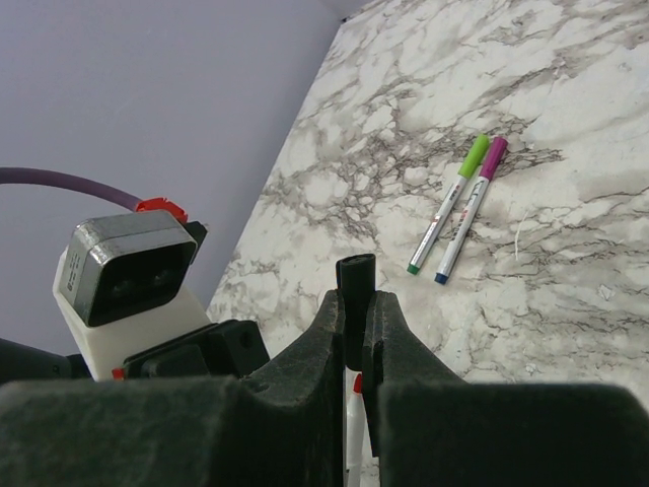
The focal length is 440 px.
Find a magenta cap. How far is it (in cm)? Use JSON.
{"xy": [499, 142], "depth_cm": 38.4}
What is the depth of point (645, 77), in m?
0.32
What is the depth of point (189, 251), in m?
0.19
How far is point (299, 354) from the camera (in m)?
0.09
